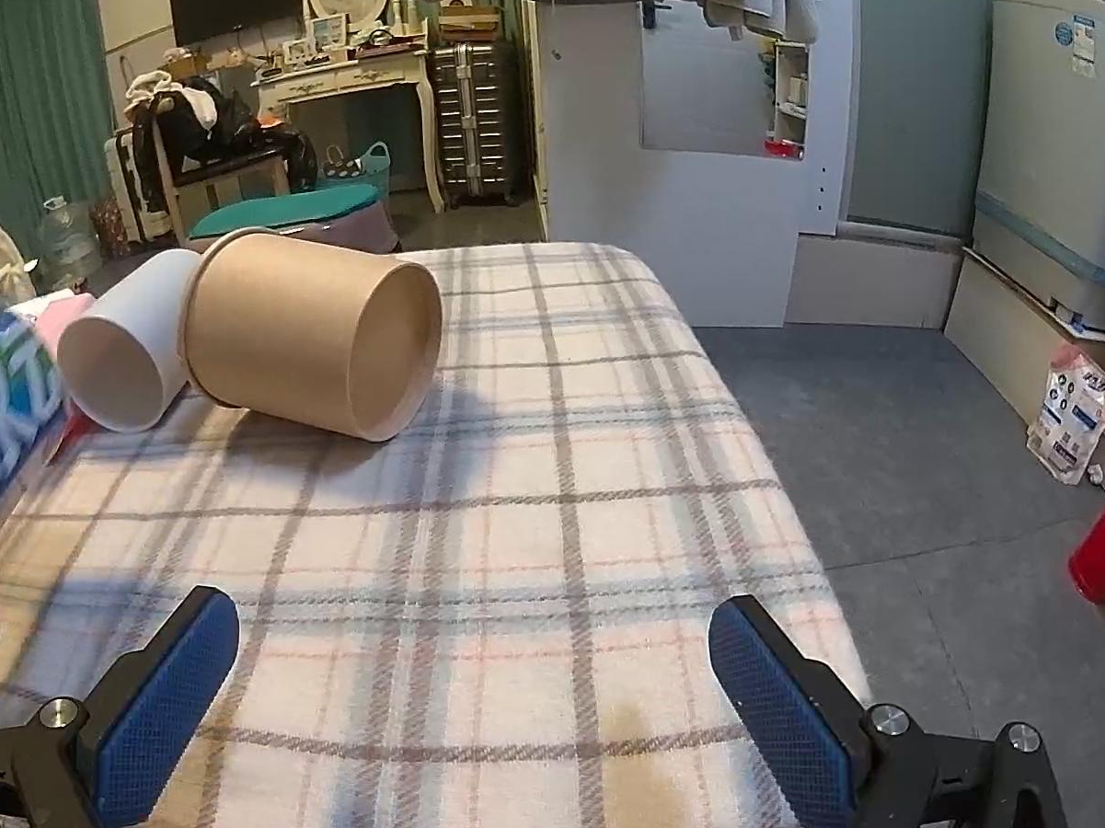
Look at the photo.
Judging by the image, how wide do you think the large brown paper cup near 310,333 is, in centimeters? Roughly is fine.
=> 7
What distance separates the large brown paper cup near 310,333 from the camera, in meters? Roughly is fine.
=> 0.20
